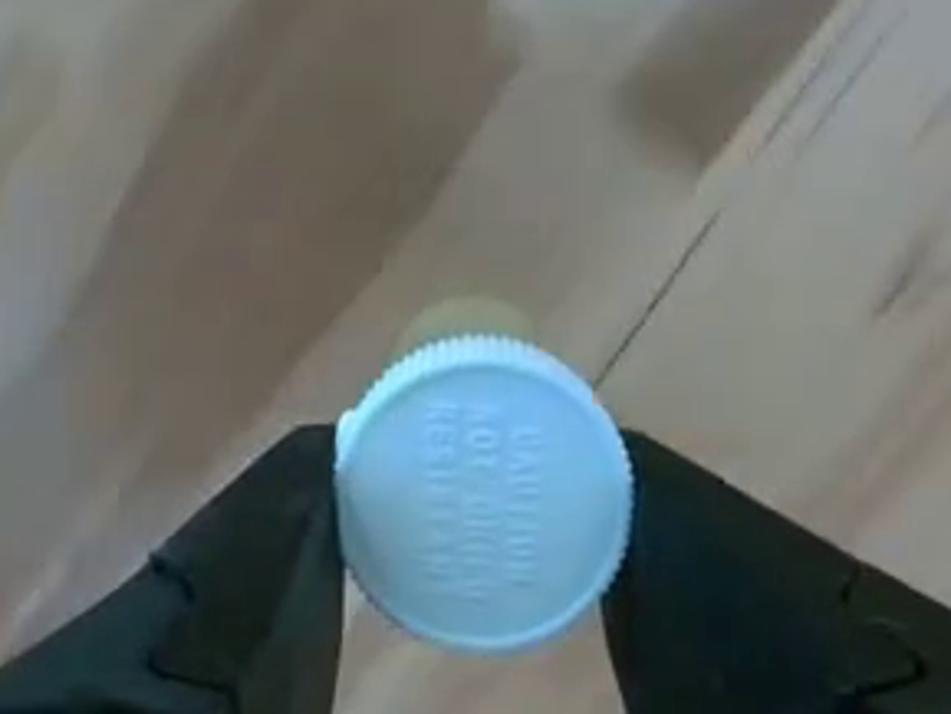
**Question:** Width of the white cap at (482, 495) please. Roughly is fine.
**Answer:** Approximately 1 inch.

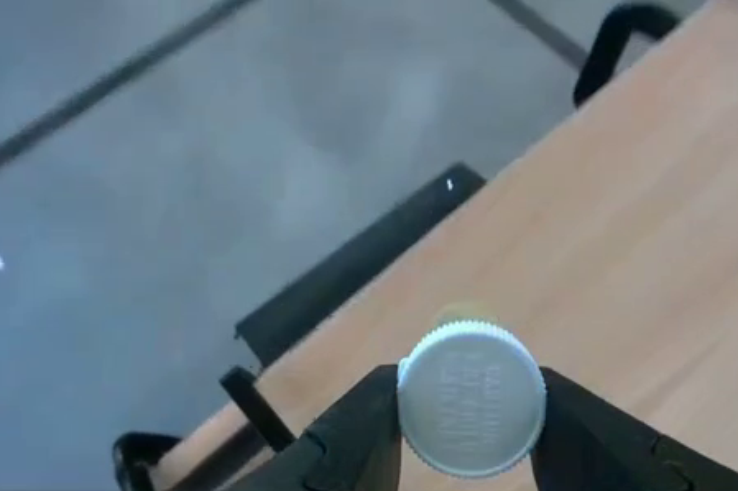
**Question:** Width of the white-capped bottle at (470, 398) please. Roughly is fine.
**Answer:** Approximately 1 inch.

